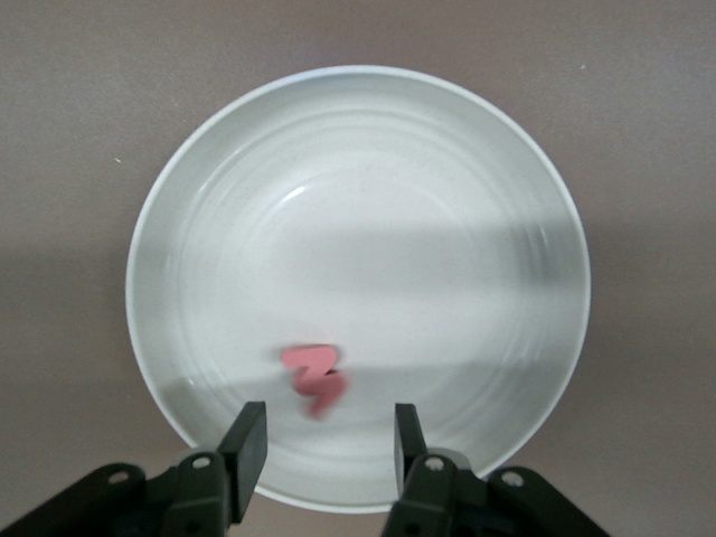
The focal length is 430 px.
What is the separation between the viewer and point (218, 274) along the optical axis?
0.648ft

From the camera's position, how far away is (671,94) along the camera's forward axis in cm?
19.5

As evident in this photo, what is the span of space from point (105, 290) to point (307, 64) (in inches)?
5.56

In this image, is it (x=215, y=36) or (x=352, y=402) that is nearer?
(x=215, y=36)

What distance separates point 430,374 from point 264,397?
82 mm

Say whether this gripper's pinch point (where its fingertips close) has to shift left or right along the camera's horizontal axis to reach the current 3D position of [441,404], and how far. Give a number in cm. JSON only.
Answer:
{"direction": "right", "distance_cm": 5.1}

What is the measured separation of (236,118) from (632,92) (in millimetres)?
175

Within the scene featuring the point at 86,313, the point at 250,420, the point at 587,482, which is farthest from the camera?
the point at 587,482

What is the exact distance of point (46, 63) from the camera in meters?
0.18

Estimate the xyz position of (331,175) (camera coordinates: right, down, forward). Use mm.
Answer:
(-13, -42, 191)

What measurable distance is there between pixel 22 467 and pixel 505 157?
0.28m

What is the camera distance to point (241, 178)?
18.6cm

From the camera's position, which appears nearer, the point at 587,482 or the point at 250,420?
the point at 250,420

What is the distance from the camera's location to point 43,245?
20.0cm

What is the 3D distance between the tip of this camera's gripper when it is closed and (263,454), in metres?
0.03

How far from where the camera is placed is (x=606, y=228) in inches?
8.14

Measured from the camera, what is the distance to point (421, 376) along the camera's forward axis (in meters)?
0.21

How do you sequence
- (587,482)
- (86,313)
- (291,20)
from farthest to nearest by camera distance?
(587,482)
(86,313)
(291,20)

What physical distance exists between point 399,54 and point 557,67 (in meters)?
0.07

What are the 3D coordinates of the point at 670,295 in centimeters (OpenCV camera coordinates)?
(15.5, 1.3, 21.5)

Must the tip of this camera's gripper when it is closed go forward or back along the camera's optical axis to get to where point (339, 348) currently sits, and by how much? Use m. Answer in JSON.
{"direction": "forward", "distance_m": 0.045}

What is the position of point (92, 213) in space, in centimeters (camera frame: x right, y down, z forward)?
(-12.4, -2.6, 19.8)

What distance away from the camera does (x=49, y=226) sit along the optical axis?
0.20m

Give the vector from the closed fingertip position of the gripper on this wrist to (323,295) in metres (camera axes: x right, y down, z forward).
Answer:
(-0.006, -0.048, 0.039)

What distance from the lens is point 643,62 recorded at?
0.631ft

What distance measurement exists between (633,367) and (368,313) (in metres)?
0.14

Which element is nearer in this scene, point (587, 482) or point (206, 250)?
point (206, 250)
